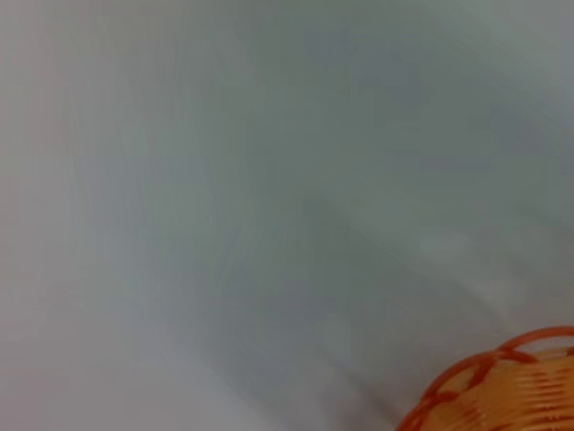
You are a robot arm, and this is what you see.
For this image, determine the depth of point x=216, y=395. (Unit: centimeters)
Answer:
24.0cm
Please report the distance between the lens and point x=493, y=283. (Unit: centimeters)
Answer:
25.9cm
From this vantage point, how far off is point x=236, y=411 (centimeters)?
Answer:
23.9cm
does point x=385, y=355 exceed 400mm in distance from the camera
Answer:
No
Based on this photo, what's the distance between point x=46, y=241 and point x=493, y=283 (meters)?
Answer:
0.172m
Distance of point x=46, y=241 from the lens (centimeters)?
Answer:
25.7cm
